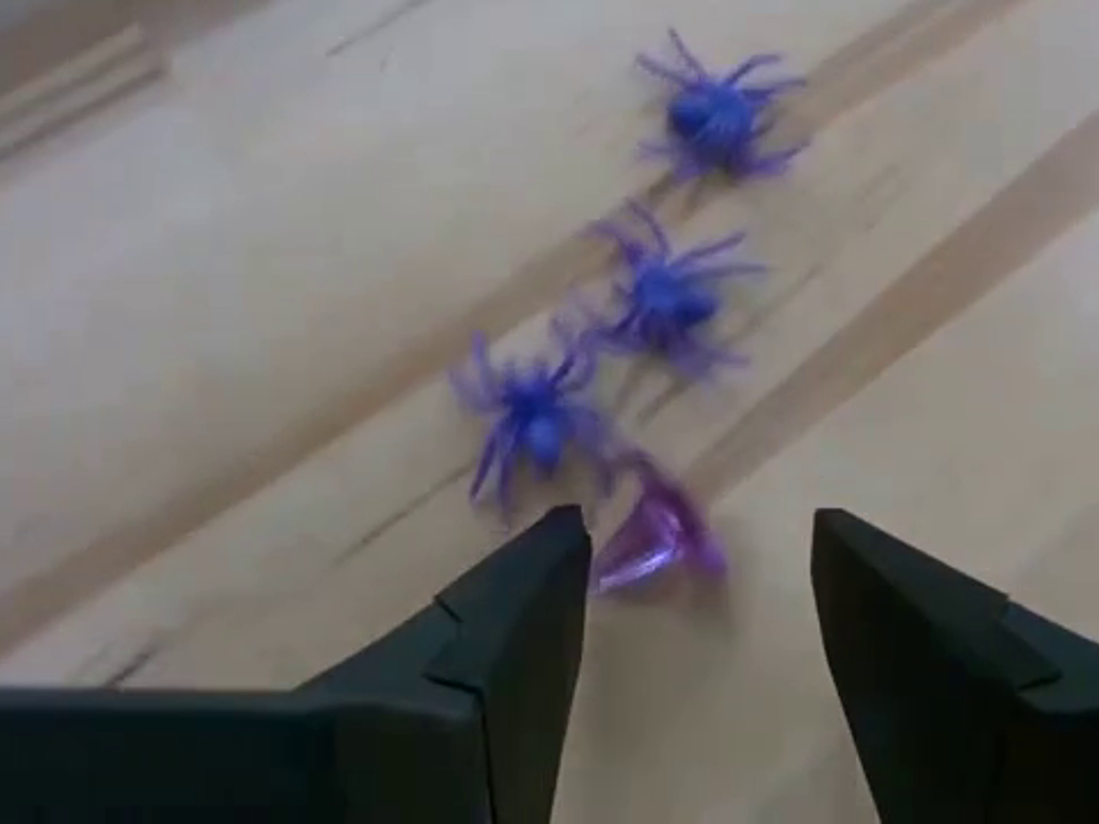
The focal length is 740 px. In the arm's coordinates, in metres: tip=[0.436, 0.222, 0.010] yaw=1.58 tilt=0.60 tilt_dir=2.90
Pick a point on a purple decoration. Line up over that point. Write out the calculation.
Purple decoration: pixel (665, 539)
Spot straight below the gripper: (688, 552)
Gap right in the picture ≈ -0.004 m
Gap up in the picture ≈ 0.003 m
Picture right, in the arm's axes = (cos(yaw), sin(yaw)) = (cos(1.58), sin(1.58)) = (-0.009, 1.000)
Picture up, in the arm's axes = (-sin(yaw), cos(yaw)) = (-1.000, -0.009)
Move = gap right * picture right + gap up * picture up = -0.004 * (-0.009, 1.000) + 0.003 * (-1.000, -0.009) = (-0.003, -0.004) m
New position = tip + move = (0.436, 0.222) + (-0.003, -0.004) = (0.433, 0.218) m
Length of the move = sqrt((-0.003)^2 + (-0.004)^2) = 0.005 m
Lined up already (within 0.02 m)? 0.005 < 0.02, so yes
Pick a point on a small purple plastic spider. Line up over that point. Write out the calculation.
Small purple plastic spider: pixel (720, 124)
Spot straight below the gripper: (688, 552)
Gap right in the picture ≈ 0.007 m
Gap up in the picture ≈ 0.077 m
Picture right, in the arm's axes = (cos(yaw), sin(yaw)) = (cos(1.58), sin(1.58)) = (-0.009, 1.000)
Picture up, in the arm's axes = (-sin(yaw), cos(yaw)) = (-1.000, -0.009)
Move = gap right * picture right + gap up * picture up = 0.007 * (-0.009, 1.000) + 0.077 * (-1.000, -0.009) = (-0.077, 0.006) m
New position = tip + move = (0.436, 0.222) + (-0.077, 0.006) = (0.359, 0.228) m
Length of the move = sqrt((-0.077)^2 + 0.006^2) = 0.077 m
Lined up already (within 0.02 m)? 0.077 >= 0.02, so no
